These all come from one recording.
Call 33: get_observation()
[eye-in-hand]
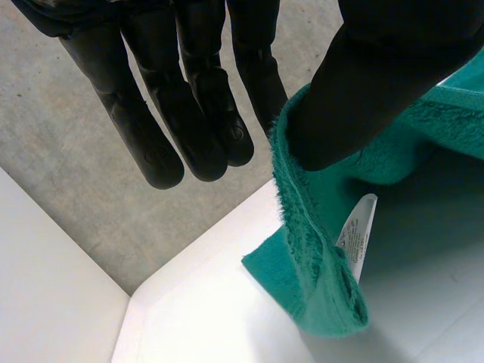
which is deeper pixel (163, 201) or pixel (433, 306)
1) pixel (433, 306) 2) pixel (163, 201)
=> 2
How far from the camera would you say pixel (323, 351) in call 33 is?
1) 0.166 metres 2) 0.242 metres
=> 2
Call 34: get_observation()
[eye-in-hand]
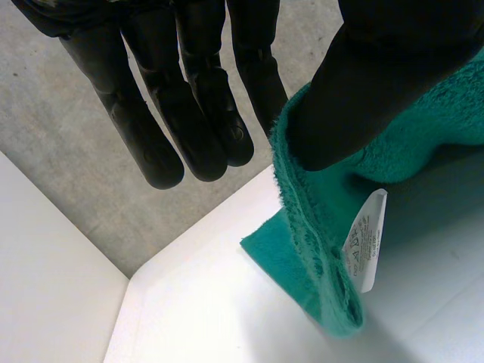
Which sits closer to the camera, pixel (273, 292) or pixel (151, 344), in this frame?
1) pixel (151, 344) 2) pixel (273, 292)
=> 2
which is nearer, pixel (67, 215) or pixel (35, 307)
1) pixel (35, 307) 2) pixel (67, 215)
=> 1
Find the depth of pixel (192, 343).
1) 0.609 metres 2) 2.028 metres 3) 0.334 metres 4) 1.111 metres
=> 3
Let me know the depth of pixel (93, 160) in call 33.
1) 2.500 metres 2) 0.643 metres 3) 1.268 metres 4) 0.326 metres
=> 2
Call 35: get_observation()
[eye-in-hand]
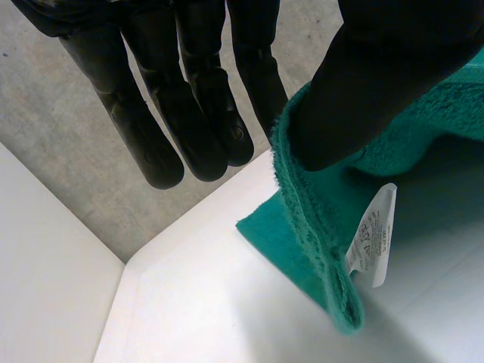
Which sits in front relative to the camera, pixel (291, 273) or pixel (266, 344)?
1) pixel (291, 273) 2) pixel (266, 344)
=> 2
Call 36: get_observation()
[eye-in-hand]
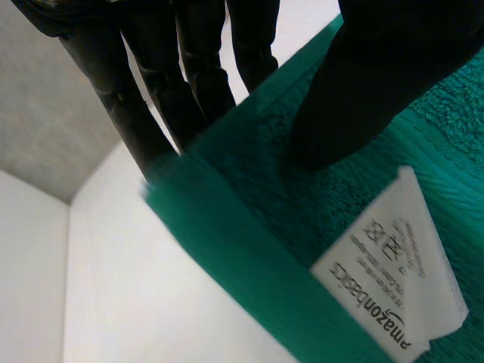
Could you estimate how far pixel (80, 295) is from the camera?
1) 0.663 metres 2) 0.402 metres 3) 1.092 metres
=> 2
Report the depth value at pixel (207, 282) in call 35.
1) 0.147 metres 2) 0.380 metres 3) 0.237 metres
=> 2
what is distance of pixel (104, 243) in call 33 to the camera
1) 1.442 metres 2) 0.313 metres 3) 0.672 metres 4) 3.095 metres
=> 3
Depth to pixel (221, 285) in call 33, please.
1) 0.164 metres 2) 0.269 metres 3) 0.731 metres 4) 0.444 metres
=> 4
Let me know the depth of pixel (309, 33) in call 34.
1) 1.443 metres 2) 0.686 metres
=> 2
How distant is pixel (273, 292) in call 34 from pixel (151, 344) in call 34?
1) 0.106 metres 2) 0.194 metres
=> 2
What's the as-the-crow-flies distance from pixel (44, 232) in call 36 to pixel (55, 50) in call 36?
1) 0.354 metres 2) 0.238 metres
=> 1
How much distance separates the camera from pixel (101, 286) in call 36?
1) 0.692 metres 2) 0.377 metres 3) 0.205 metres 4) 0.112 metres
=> 2
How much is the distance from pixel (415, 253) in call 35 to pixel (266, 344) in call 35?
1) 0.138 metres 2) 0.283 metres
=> 1
